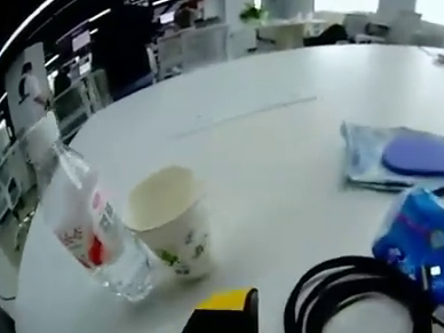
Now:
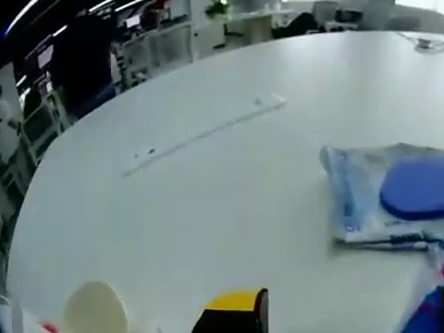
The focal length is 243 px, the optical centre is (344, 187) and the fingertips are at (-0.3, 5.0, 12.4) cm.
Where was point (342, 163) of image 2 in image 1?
[355, 133]
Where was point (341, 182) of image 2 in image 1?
[353, 144]
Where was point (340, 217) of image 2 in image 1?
[349, 166]
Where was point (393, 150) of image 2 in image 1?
[395, 130]
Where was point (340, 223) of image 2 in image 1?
[349, 169]
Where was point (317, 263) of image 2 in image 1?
[327, 197]
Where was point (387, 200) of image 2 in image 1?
[386, 160]
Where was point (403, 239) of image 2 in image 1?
[395, 184]
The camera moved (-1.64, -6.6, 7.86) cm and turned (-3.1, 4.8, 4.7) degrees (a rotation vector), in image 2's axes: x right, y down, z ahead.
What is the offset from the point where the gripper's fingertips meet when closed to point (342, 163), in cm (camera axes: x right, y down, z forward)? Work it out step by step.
Match in image 1: (355, 133)
Lens distortion: small
With the camera's turn undone = (355, 133) rotated by (3.1, -4.8, -4.7) degrees = (330, 119)
Parallax in y = 119 - 163 = -44 px
Pixels from centre = 119 - 187 = -68 px
Depth = (focal length * move down - pixels from centre * move ahead) / parallax = (243 * (-6.6) - (-68) * 7.86) / (-44) = (-1603.8 - (-534.48)) / (-44) = -1069.32 / (-44) = 24.3 cm
Right of the camera = (x - centre x) * depth / focal length = (342 - 344) * 24.3 / 243 = -0.2 cm
Down from the camera = (y - centre y) * depth / focal length = (163 - 187) * 24.3 / 243 = -2.4 cm
From the fingertips = (right, down, depth) - fingertips = (-0.2, -2.4, 24.3) - (-0.3, 5.0, 12.4) = (0.1, -7.4, 11.9) cm
Between the fingers? no
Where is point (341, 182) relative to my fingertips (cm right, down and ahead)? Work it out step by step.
Match in image 1: (353, 144)
Lens distortion: small
With the camera's turn undone = (353, 144) rotated by (3.1, -4.8, -4.7) degrees = (328, 130)
Parallax in y = 130 - 182 = -52 px
Pixels from centre = 130 - 187 = -57 px
Depth = (focal length * move down - pixels from centre * move ahead) / parallax = (243 * (-6.6) - (-57) * 7.86) / (-52) = (-1603.8 - (-448.02)) / (-52) = -1155.78 / (-52) = 22.2 cm
Right of the camera = (x - centre x) * depth / focal length = (341 - 344) * 22.2 / 243 = -0.3 cm
Down from the camera = (y - centre y) * depth / focal length = (182 - 187) * 22.2 / 243 = -0.5 cm
From the fingertips = (right, down, depth) - fingertips = (-0.3, -0.5, 22.2) - (-0.3, 5.0, 12.4) = (0.0, -5.5, 9.8) cm
Between the fingers? no
